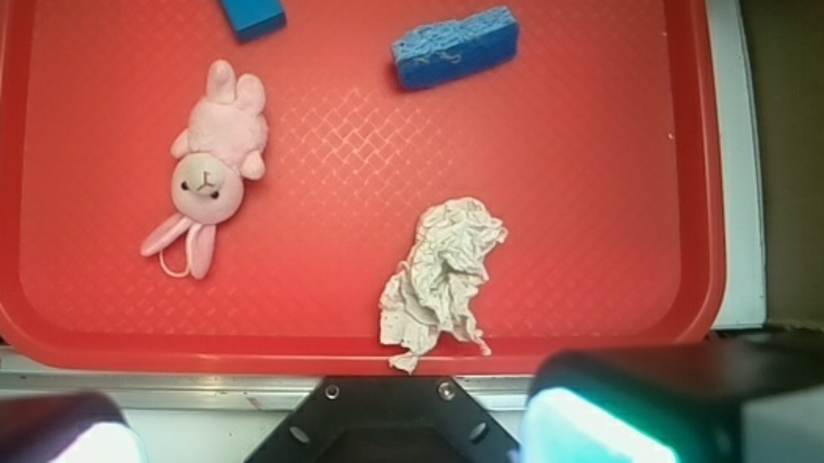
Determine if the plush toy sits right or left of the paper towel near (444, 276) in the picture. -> Left.
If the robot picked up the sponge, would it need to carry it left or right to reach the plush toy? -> Left.
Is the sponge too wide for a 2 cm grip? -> Yes.
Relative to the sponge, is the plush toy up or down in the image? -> Down.
